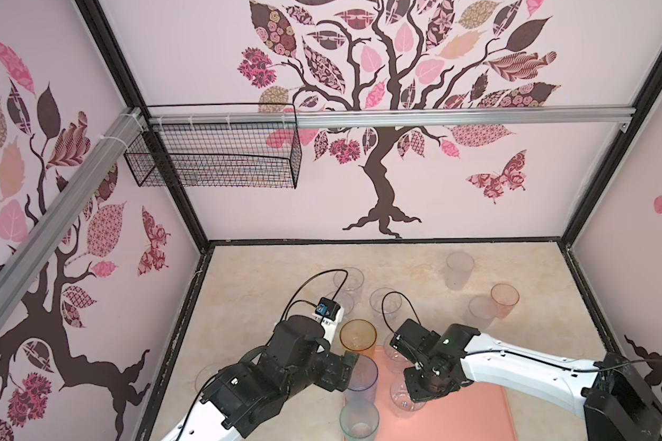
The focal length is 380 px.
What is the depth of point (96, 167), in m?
0.74
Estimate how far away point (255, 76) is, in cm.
87.6
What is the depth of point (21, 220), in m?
0.62
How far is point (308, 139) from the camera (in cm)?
100.2
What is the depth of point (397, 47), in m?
0.84
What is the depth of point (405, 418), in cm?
87.2
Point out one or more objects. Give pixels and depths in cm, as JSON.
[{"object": "teal plastic cup", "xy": [359, 421], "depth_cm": 85.7}, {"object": "black wire basket", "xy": [180, 146], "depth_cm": 96.2}, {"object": "orange-pink cup", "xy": [501, 293], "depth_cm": 101.5}]
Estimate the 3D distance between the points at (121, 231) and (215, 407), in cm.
60.5
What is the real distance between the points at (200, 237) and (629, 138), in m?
1.24
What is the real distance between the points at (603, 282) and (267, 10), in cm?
114.0
